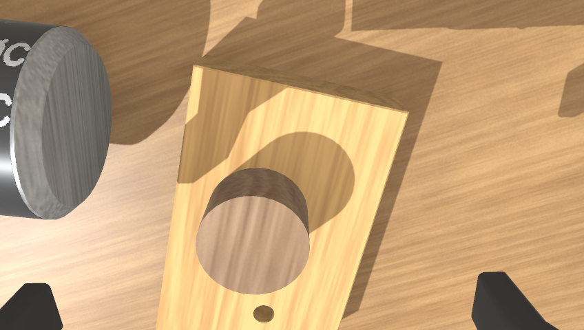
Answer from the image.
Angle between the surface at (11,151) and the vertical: 83 degrees
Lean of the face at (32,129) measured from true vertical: 42 degrees
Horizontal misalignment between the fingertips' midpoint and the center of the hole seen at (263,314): 1.4 inches
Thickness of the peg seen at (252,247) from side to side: 1.2 inches
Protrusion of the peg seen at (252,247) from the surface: 0.8 inches
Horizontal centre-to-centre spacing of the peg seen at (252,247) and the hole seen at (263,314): 1.5 inches
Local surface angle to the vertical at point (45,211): 30 degrees
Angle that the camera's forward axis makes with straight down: 22 degrees
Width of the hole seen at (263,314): 0.3 inches
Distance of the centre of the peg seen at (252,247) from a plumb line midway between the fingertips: 0.2 inches
